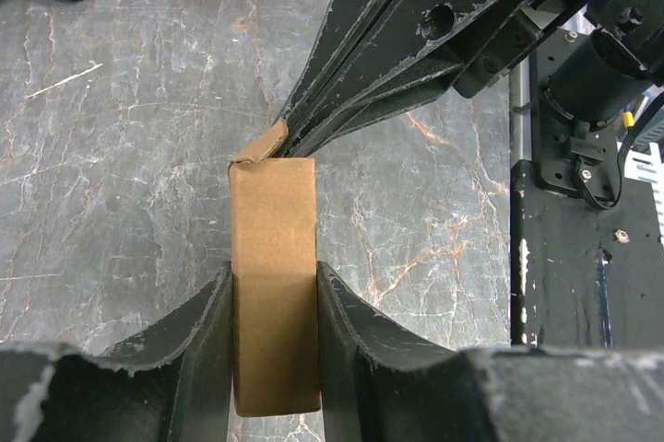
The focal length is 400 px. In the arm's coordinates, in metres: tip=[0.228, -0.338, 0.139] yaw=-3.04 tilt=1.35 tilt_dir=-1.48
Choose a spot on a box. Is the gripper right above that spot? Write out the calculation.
Box: at (272, 276)
Going straight down, the gripper lands at: (275, 271)
Gap right in the picture ≈ -0.001 m
Gap up in the picture ≈ -0.009 m
Picture right, in the arm's axes = (cos(yaw), sin(yaw)) = (cos(-3.04), sin(-3.04)) = (-0.995, -0.101)
Picture up, in the arm's axes = (-sin(yaw), cos(yaw)) = (0.101, -0.995)
Move = gap right * picture right + gap up * picture up = -0.001 * (-0.995, -0.101) + (-0.009) * (0.101, -0.995) = (0.000, 0.009) m
Target = tip + move = (0.228, -0.338) + (0.000, 0.009) = (0.228, -0.329) m
Length of the move = sqrt(0.000^2 + 0.009^2) = 0.009 m
Lined up (within 0.02 m)? 0.009 < 0.02, so yes
